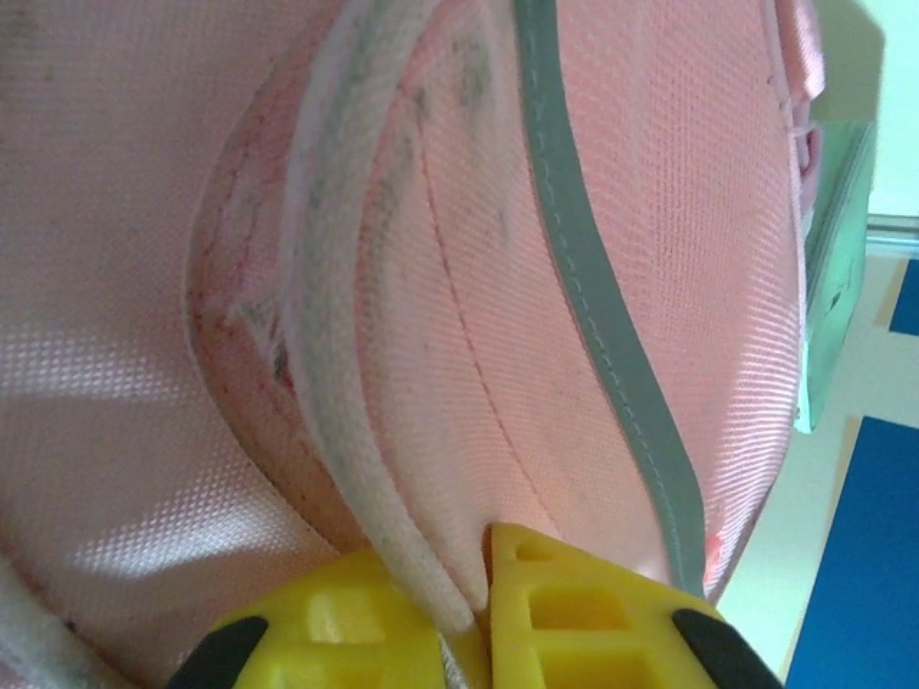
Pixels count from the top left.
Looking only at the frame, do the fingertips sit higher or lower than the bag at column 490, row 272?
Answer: Lower.
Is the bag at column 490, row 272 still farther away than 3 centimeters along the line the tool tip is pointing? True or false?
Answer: False.
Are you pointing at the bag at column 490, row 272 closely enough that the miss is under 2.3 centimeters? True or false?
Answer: False.
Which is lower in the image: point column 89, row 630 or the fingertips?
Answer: Point column 89, row 630.
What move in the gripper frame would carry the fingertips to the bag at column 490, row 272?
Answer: Right 0.3 centimeters, up 4.5 centimeters, forward 1.2 centimeters.
